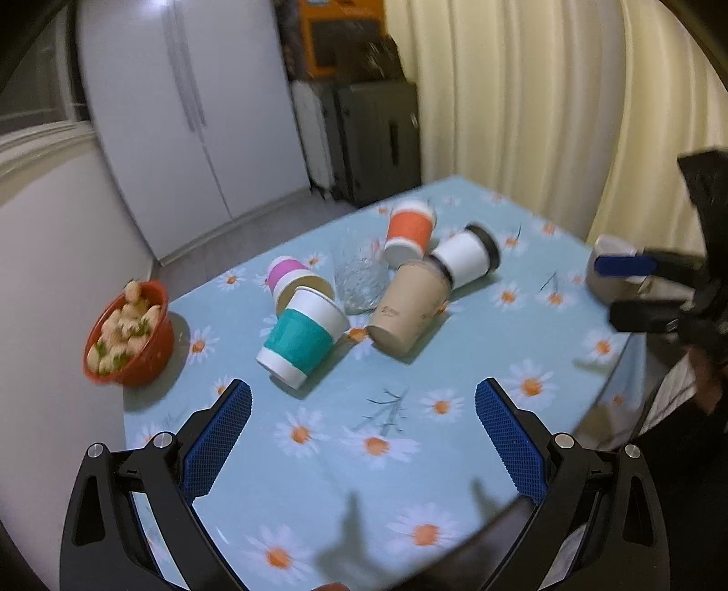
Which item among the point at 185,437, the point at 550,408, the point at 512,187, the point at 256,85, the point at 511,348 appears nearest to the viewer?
the point at 185,437

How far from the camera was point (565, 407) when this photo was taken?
0.756ft

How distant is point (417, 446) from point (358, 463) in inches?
2.27

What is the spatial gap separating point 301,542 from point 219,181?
1546 mm

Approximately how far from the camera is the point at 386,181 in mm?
1226

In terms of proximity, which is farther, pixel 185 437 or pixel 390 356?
pixel 390 356

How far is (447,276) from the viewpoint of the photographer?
32.5 cm

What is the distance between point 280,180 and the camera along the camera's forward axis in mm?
1446

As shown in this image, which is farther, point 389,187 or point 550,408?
point 389,187

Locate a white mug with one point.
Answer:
(612, 283)

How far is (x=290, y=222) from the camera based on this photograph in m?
1.407

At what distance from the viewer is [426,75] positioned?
0.893 m

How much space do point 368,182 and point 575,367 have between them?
114.9 centimetres

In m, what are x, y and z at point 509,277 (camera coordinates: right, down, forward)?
(0.209, -0.038, 0.368)

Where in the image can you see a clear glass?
(359, 283)

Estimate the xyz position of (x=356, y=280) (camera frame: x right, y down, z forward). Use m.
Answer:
(-0.010, -0.028, 0.328)

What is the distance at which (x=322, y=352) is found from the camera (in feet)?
0.941

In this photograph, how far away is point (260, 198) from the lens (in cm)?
144.8

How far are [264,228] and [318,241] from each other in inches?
42.10
